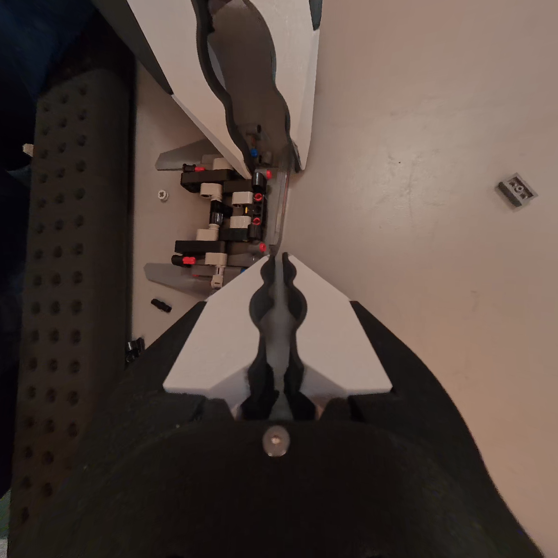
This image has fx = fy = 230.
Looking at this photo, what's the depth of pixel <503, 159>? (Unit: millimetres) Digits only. 128
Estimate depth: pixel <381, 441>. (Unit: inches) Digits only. 2
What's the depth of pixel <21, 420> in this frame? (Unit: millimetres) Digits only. 179
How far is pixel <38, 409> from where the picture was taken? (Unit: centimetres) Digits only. 18
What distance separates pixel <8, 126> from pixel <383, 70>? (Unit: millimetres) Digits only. 356
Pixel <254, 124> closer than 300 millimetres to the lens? Yes.
